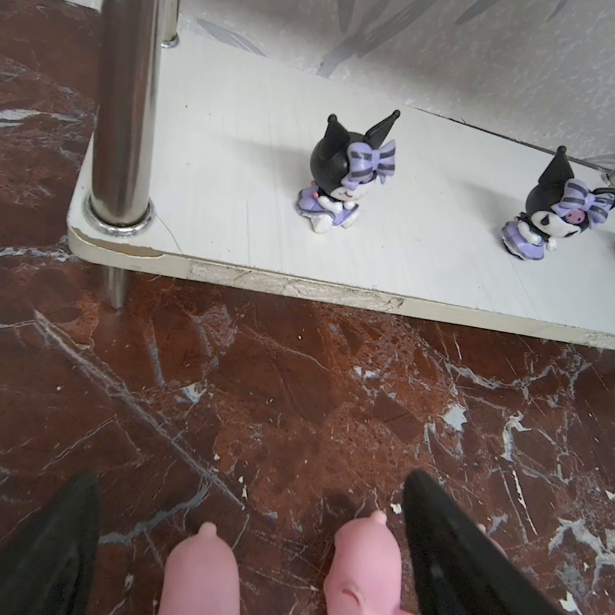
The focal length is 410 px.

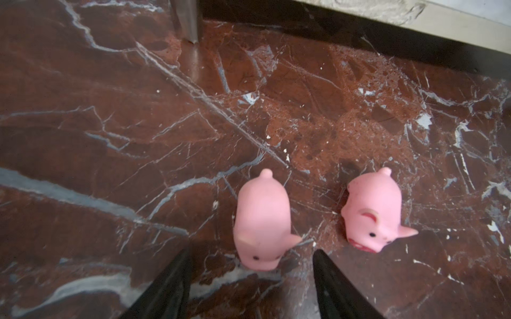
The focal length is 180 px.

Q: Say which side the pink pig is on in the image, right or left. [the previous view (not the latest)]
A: Left.
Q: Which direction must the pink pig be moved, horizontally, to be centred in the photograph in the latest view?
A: Left.
